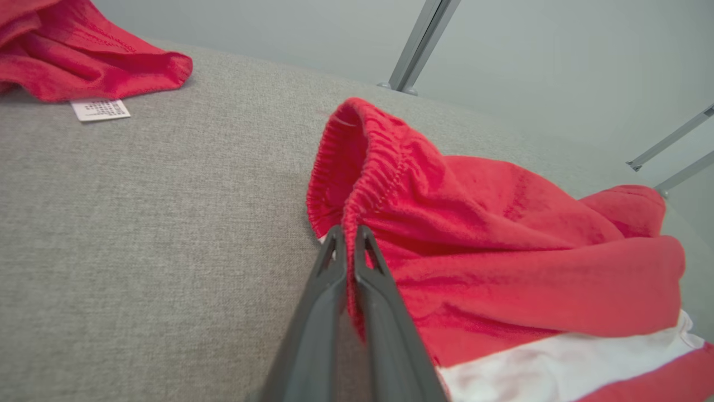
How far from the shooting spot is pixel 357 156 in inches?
5.42

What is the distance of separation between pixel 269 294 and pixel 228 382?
37 millimetres

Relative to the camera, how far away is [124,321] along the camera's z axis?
0.337 feet

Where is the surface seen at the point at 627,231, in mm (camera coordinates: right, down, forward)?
(208, 13, 202)

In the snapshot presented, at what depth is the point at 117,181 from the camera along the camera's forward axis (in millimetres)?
133

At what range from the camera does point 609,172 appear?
44.0cm

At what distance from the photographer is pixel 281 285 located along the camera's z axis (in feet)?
0.429

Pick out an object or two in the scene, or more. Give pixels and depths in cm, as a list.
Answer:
- garment (473, 223): 13.9 cm

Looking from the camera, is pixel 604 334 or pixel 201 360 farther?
pixel 604 334

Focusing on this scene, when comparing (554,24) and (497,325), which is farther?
(554,24)

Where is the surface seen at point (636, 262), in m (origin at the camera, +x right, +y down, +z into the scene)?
(0.178, 0.030, 0.166)

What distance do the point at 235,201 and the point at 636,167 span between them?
1342mm

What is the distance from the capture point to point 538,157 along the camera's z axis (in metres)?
0.341

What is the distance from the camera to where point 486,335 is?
0.474ft

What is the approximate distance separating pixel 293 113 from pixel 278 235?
118 mm

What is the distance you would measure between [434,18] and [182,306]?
0.620 meters

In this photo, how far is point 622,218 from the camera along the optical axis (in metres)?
0.206

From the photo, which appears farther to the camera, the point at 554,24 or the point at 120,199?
the point at 554,24
